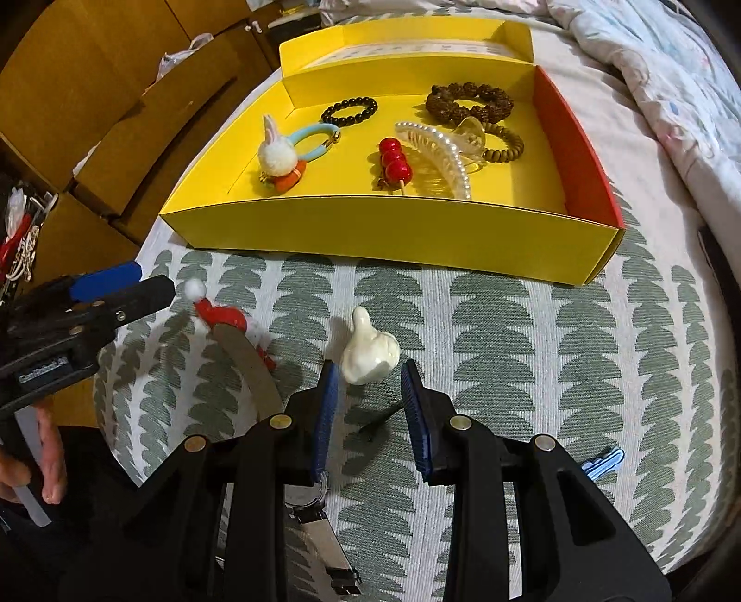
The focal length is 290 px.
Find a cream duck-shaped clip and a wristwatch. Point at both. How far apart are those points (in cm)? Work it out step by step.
Cream duck-shaped clip: pixel (371, 354), depth ≈ 14.1 cm
Wristwatch: pixel (304, 502), depth ≈ 13.9 cm
Offset across the image ≈ 10.5 cm
Depth offset = 14.1 - 13.9 = 0.2 cm
Straight-line distance = √(offset across the image² + depth offset²) = √(10.5² + 0.2²) = 10.5 cm
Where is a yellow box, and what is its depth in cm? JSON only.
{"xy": [541, 216], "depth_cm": 10.8}
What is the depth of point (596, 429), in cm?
11.3
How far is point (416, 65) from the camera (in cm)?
24.8
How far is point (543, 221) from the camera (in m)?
0.110
